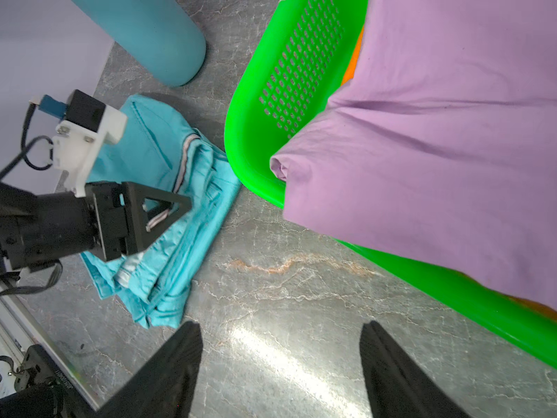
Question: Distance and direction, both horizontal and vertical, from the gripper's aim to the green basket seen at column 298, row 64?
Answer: Right by 20 millimeters, then up by 101 millimeters

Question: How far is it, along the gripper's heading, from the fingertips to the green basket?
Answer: 194 millimeters

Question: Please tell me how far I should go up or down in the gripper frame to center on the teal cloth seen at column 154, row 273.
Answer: Down by 108 millimeters

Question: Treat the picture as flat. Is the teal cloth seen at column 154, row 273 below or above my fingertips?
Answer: Above

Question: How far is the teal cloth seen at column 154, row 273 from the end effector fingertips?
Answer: 242 millimeters

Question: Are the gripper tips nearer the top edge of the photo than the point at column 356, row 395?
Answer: Yes

